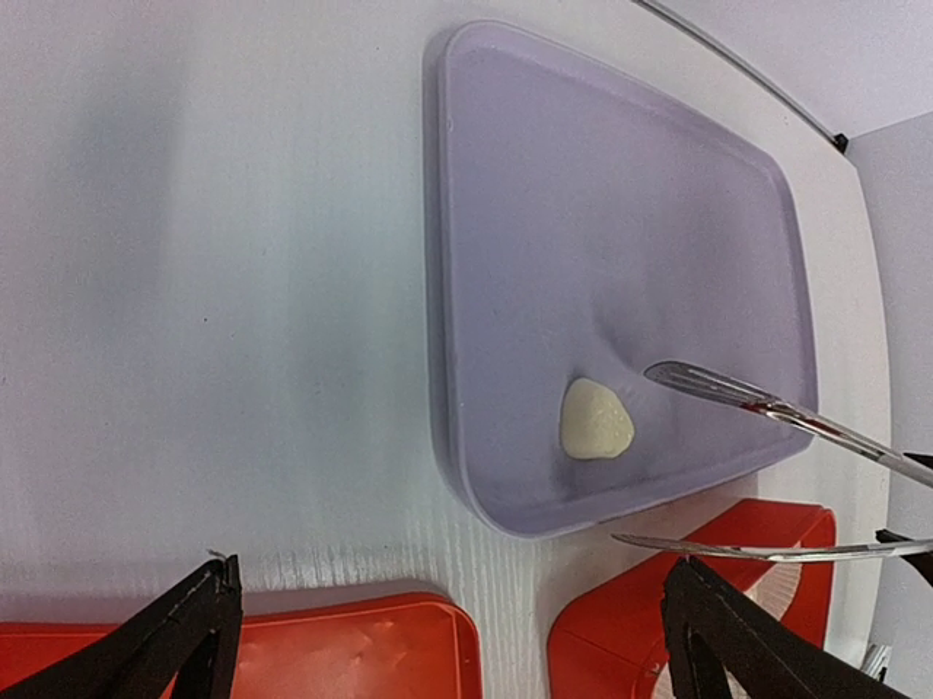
[request] In this photo, is the lavender plastic tray at x=620, y=236 on the right or the left side of the gripper?
[reply] right
[request] In relation to the orange plastic lid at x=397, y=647, is the lavender plastic tray at x=620, y=236 right or left in the image?
[reply] right
[request] Does a forward translation of 0.1 m leave the gripper's fingertips short of the point level with the lavender plastic tray at x=620, y=236? Yes or no?
[reply] yes
